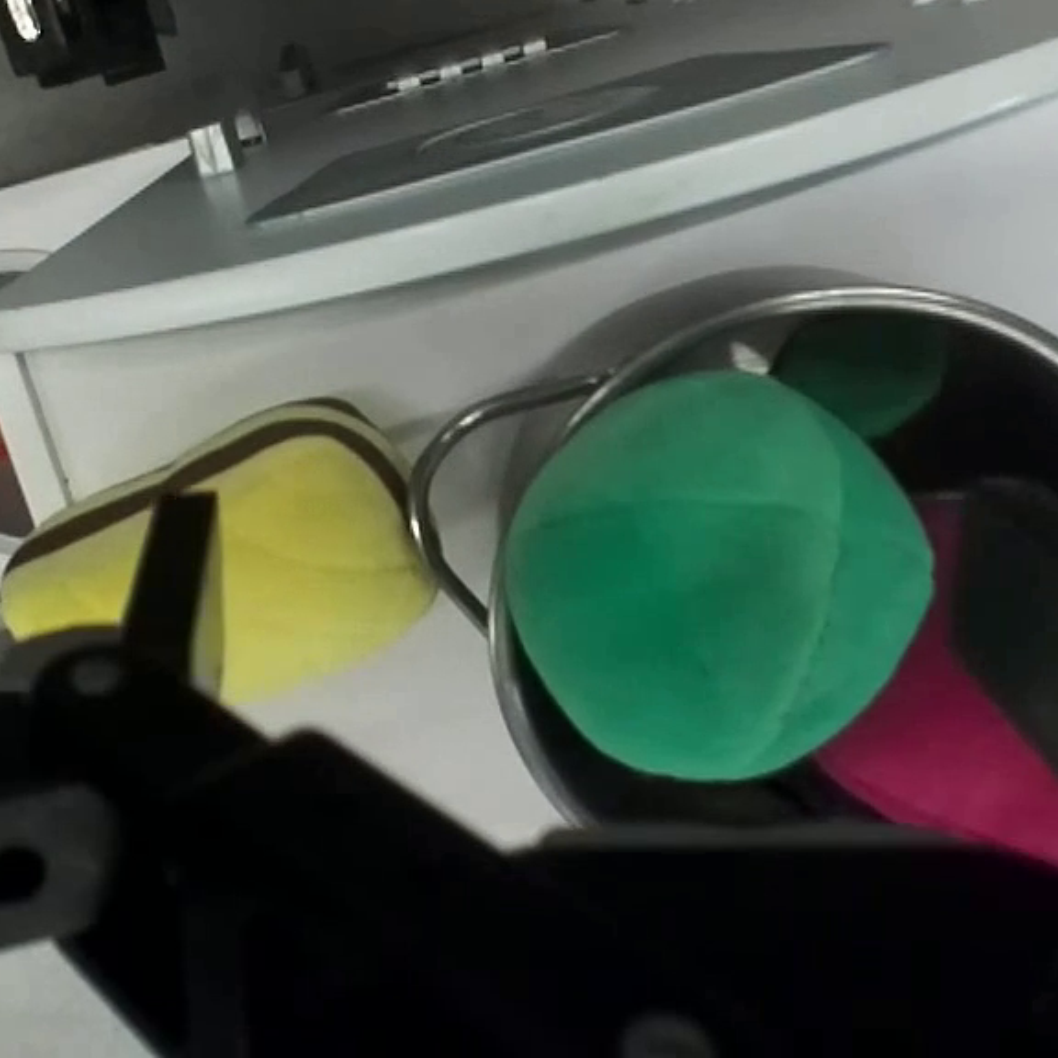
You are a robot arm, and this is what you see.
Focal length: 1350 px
Operator: camera to the silver pot at x=911, y=296 distance pls
Report lengths in inches.
Robot: About 8.7 inches from the camera.
Operator: Hey, how wide's the green plush toy at x=717, y=574 in inches?
Robot: I'd put it at 2.4 inches.
